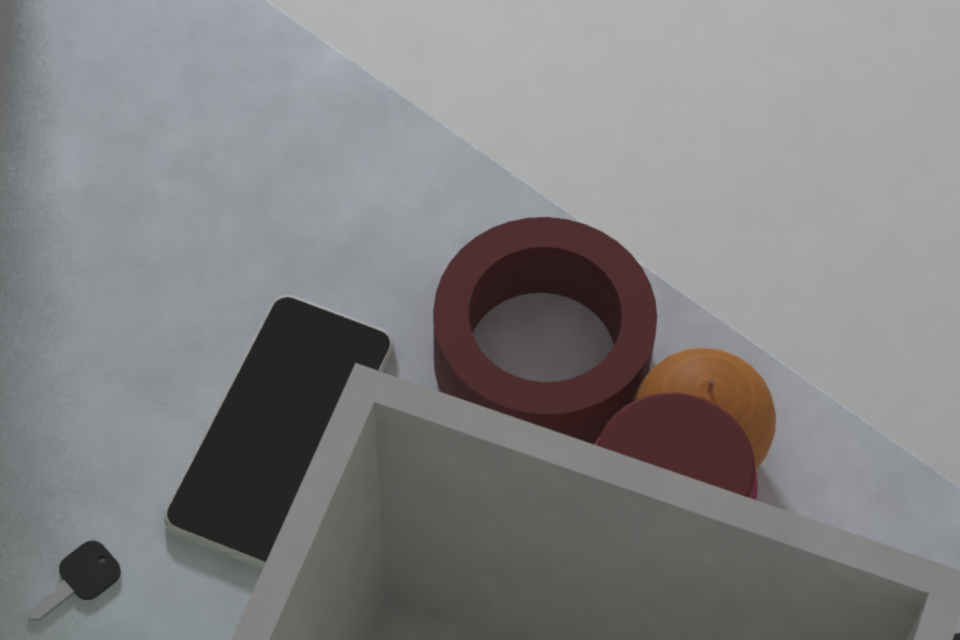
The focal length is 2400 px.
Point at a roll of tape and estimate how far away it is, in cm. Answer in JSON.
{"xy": [549, 270], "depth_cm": 122.8}
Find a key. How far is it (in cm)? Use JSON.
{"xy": [80, 577], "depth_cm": 116.7}
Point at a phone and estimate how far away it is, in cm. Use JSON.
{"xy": [270, 427], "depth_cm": 120.1}
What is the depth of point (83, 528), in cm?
118.3
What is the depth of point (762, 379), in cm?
117.3
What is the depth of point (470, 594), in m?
1.117
